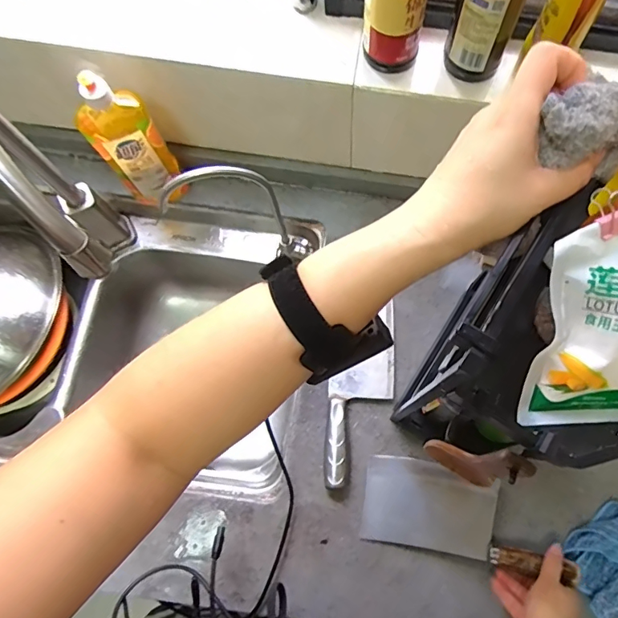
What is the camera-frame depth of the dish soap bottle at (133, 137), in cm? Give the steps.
Edges: (77, 74), (168, 181)
Physical span across the line of sight ≈ 18.1 cm
Apparent span = √((168 − 77)² + (181 − 74)²) = 140 px
Focal length ≈ 460 px
Depth = focal length × physical span / apparent span = 460 × 18.1 / 140 = 59.5 cm
